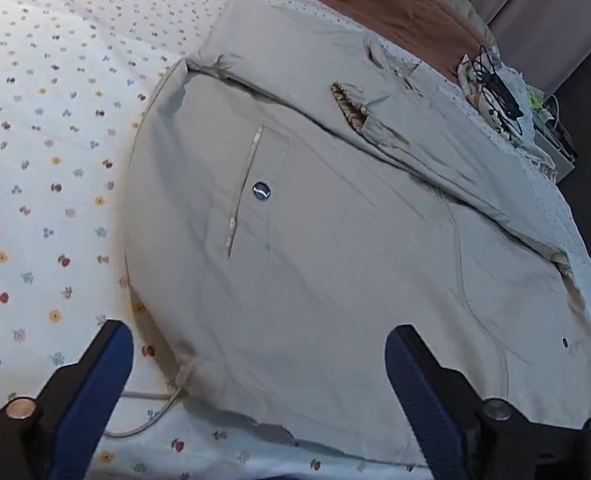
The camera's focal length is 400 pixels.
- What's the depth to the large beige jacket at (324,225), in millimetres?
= 322
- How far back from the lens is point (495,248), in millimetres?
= 481
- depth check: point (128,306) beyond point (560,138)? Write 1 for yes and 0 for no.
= 0
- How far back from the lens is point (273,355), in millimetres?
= 229
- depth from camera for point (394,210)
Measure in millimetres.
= 392
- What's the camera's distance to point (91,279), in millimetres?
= 207
